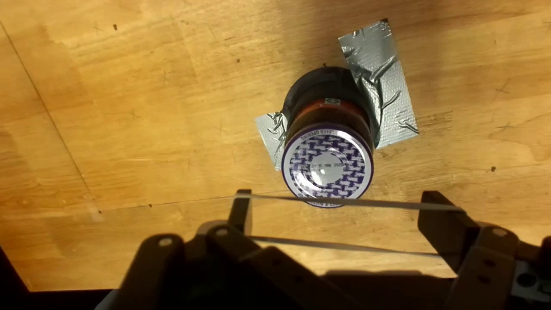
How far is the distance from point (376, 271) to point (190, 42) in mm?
369

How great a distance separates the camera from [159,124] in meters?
0.39

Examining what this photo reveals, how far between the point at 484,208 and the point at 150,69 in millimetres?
417

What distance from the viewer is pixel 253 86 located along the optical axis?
13.88 inches

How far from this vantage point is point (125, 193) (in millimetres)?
447

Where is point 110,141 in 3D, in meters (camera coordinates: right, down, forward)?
(-0.219, -0.021, 0.416)

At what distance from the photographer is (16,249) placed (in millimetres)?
538

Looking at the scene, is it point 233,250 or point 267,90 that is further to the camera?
point 267,90

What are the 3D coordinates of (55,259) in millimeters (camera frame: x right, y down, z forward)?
(-372, 173, 531)

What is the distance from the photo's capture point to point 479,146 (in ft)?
1.10

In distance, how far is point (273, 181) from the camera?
39.7 centimetres

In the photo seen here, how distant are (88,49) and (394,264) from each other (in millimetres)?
462

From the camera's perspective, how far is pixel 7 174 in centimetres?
47.3

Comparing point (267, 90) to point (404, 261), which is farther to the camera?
point (404, 261)

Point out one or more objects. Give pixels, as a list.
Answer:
- rubber band [383, 204]

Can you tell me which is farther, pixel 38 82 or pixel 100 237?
pixel 100 237

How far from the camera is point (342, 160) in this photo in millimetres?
228

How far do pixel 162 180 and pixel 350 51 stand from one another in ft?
0.95
